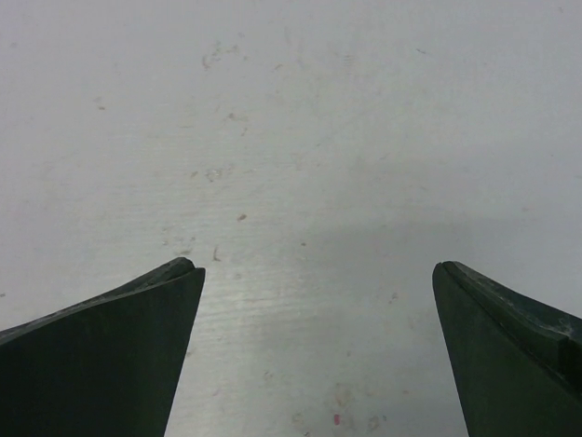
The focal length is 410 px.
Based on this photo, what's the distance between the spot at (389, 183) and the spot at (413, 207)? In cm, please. 2 cm
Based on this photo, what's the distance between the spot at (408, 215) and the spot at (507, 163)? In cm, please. 8 cm
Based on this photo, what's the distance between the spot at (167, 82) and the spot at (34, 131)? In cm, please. 10 cm
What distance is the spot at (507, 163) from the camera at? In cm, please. 26 cm
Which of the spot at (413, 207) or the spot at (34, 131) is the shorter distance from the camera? the spot at (413, 207)
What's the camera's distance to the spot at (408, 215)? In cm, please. 25 cm
